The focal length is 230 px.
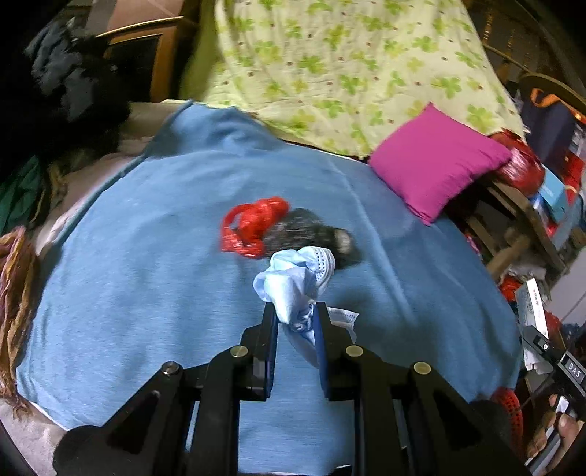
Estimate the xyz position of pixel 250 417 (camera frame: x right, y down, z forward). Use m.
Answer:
(-0.036, 0.143, 0.154)

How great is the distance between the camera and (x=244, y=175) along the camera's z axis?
432 millimetres

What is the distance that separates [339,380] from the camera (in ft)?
0.219

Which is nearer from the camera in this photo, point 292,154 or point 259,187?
point 259,187

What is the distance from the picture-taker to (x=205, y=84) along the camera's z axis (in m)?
0.738

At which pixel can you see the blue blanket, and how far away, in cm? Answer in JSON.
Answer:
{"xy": [147, 293], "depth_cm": 20.3}

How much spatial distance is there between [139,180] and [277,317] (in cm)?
39.9

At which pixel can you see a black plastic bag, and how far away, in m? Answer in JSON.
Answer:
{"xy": [311, 238], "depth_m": 0.261}

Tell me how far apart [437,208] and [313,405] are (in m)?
0.568

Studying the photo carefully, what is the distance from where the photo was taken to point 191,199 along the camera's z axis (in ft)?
1.094

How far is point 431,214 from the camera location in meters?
0.520

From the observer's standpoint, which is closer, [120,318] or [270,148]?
[120,318]

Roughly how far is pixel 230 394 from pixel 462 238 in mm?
771

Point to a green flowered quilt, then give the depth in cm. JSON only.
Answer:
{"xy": [348, 73], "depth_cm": 74.8}

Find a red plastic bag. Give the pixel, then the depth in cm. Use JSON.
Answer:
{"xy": [253, 225], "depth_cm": 29.7}

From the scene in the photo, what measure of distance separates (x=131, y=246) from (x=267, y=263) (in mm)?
183

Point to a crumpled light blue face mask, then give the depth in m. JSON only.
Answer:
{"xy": [295, 282], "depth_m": 0.121}

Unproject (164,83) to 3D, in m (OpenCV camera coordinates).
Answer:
(-0.506, -0.669, 0.597)

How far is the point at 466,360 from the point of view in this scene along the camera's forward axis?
0.797ft

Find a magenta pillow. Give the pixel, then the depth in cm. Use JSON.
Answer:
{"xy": [436, 161], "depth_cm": 49.1}

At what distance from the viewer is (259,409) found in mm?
161

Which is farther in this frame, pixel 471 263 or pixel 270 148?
pixel 270 148

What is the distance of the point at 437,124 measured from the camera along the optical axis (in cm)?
52.1
